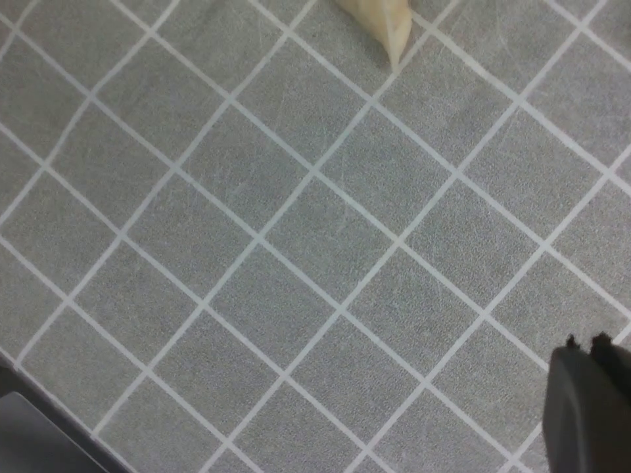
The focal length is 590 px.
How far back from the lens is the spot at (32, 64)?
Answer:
282mm.
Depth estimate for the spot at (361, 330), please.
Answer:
260mm.
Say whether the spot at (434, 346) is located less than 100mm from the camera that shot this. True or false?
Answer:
False.
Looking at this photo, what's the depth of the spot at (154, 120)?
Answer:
273mm.
